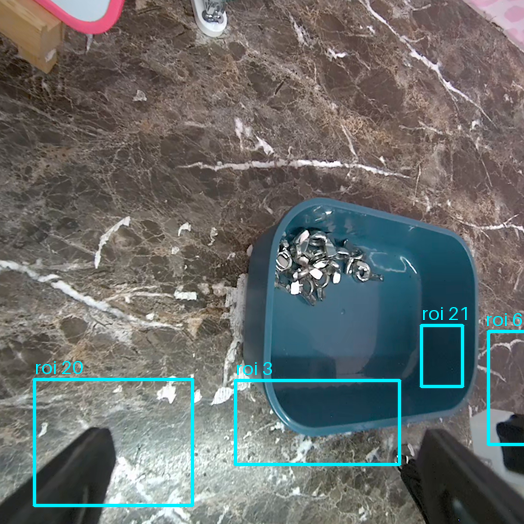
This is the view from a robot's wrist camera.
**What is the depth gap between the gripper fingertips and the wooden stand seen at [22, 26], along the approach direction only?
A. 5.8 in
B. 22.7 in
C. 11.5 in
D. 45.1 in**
A

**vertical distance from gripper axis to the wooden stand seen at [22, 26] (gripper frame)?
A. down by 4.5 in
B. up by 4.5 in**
B

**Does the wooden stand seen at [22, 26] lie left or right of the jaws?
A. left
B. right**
A

